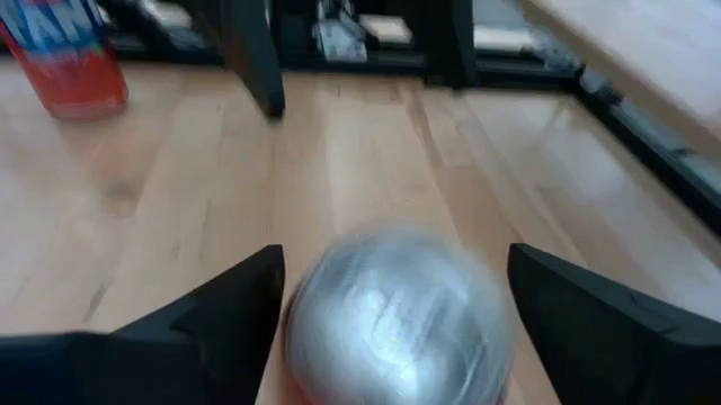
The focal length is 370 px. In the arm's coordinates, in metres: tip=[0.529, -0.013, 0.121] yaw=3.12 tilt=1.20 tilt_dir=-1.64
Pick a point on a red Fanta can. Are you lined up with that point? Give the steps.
Red Fanta can: pixel (53, 33)
Where the gripper would land if lowered straight down: below the image
Error right in the image ≈ -0.227 m
Error up in the image ≈ 0.204 m
Image right, in the arm's axes = (cos(yaw), sin(yaw)) = (cos(3.12), sin(3.12)) = (-1.000, 0.022)
Image up, in the arm's axes = (-sin(yaw), cos(yaw)) = (-0.022, -1.000)
Move = error right × image right + error up × image up = -0.227 × (-1.000, 0.022) + 0.204 × (-0.022, -1.000) = (0.223, -0.209) m
Goal = tip + move = (0.529, -0.013) + (0.223, -0.209) = (0.752, -0.222) m
Length of the move = √(0.223² + (-0.209)²) = 0.306 m
Lined up (within 0.02 m)? 0.306 ≥ 0.02, so no
